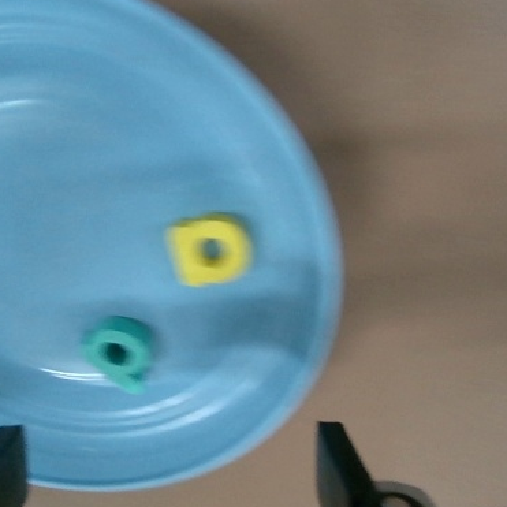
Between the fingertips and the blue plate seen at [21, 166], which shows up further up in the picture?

The blue plate seen at [21, 166].

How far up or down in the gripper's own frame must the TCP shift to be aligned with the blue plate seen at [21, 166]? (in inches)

3 inches up.

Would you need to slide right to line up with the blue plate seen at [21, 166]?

No.

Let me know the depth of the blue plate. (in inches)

Approx. 7 inches.

